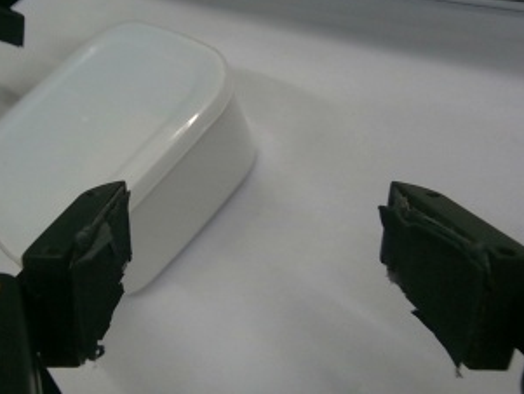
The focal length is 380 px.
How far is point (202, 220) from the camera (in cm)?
19.8
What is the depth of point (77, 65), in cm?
20.6
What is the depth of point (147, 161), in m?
0.151
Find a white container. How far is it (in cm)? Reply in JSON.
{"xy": [131, 117], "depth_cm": 16.8}
